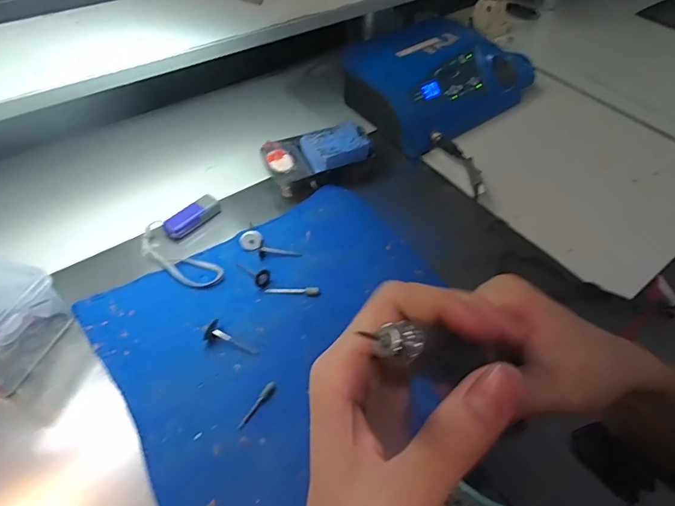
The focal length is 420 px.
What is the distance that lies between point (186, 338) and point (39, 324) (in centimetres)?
12.0

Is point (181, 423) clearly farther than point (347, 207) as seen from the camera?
No

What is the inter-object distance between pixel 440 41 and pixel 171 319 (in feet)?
1.605

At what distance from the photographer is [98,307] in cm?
40.0

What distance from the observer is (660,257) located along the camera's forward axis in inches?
28.10

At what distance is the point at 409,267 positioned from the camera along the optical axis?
1.389 feet

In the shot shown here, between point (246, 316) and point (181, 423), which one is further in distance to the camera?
point (246, 316)

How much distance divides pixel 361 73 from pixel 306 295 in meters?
0.322

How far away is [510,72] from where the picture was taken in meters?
0.601

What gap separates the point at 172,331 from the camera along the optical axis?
0.386m

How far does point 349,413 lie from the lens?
0.556 feet

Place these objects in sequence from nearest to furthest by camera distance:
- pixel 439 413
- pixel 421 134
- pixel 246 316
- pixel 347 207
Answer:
pixel 439 413 < pixel 246 316 < pixel 347 207 < pixel 421 134

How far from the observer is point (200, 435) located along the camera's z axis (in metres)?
0.328

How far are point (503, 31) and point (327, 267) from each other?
70.6 cm

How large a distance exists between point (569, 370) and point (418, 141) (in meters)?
0.398

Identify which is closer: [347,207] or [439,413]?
[439,413]

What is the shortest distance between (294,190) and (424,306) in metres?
0.350

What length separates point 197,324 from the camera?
388 millimetres

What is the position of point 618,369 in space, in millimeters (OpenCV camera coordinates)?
(151, 63, 218)

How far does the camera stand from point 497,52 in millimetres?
599

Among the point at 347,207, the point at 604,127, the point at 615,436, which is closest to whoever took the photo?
the point at 615,436

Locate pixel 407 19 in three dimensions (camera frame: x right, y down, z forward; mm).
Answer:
(125, -413, 745)

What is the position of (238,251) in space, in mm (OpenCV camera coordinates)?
(-102, -2, 447)
